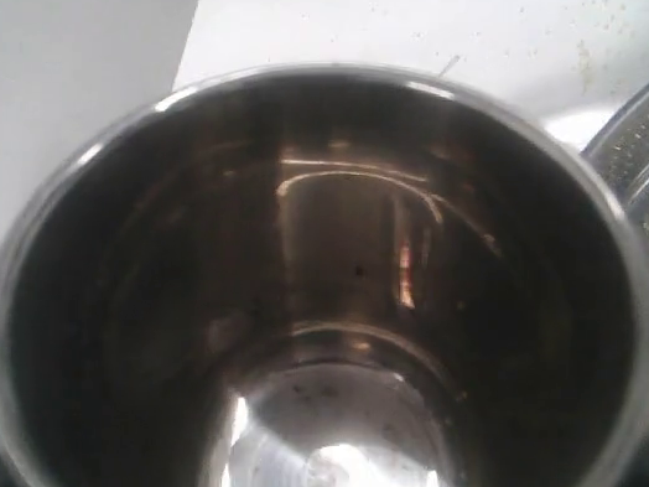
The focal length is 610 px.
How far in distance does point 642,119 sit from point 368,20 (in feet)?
0.724

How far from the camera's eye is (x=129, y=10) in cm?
69.1

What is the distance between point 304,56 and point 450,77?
5.10 inches

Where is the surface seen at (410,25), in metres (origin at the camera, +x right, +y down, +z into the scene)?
(0.052, -0.133, 0.371)

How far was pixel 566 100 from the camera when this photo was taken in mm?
289

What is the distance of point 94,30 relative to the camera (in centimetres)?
67.5

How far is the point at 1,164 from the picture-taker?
0.657m

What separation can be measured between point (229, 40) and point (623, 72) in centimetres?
31.9

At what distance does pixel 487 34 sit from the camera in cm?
33.2

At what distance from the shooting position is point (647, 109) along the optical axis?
0.713ft

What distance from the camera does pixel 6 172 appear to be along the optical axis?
2.174 ft

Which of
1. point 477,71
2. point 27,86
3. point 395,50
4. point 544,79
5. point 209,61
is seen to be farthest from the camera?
point 27,86

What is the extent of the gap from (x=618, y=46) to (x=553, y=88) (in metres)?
0.032

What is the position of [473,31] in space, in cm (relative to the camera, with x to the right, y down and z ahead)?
(8.2, -11.7, 33.8)

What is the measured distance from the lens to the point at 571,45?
0.972 feet

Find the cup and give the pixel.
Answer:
(320, 310)

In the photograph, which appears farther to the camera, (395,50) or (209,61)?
(209,61)

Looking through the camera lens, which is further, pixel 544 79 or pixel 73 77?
pixel 73 77
